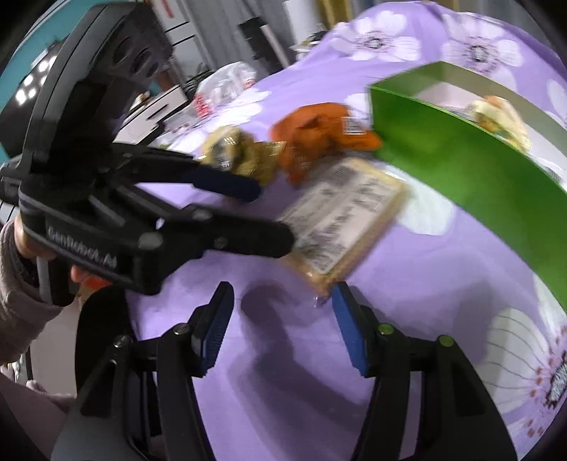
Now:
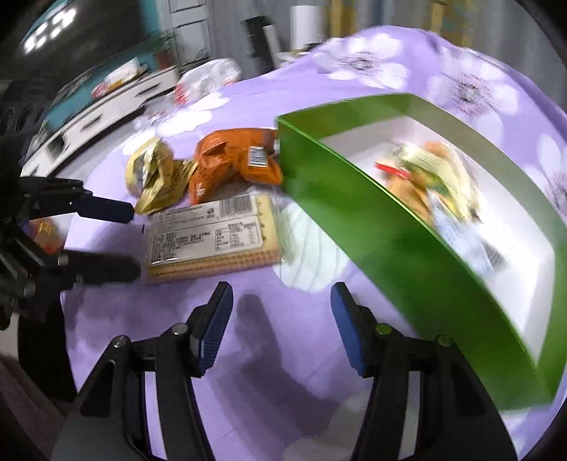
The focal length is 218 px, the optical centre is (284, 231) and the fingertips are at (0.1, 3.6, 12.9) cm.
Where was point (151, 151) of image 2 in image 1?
[231, 135]
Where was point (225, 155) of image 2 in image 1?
[320, 127]
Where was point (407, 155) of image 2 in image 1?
[478, 108]
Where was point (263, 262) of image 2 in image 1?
[394, 218]
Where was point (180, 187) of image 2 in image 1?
[269, 169]
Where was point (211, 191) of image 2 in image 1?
[310, 165]
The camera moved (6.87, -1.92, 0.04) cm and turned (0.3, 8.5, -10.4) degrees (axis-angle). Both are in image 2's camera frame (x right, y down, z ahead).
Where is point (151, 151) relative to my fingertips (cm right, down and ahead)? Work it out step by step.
Same point in image 1: (231, 135)
Lens distortion: too large to triangulate
Estimated depth ≈ 15.5 cm
Right of the camera ≈ -11.6 cm
Down from the camera ≈ -7.0 cm
Offset = (right, down, depth) - fingertips = (-11.6, -7.0, 15.5) - (0.1, 3.6, 12.9) = (-11.7, -10.6, 2.6) cm
Between the fingers? no
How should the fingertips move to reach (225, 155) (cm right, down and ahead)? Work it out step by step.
Same point in image 1: (320, 127)
Lens distortion: too large to triangulate
Estimated depth ≈ 16.8 cm
Right of the camera ≈ -4.9 cm
Down from the camera ≈ -6.3 cm
Offset = (right, down, depth) - fingertips = (-4.9, -6.3, 16.8) - (0.1, 3.6, 12.9) = (-5.0, -9.9, 3.9) cm
Between the fingers? no
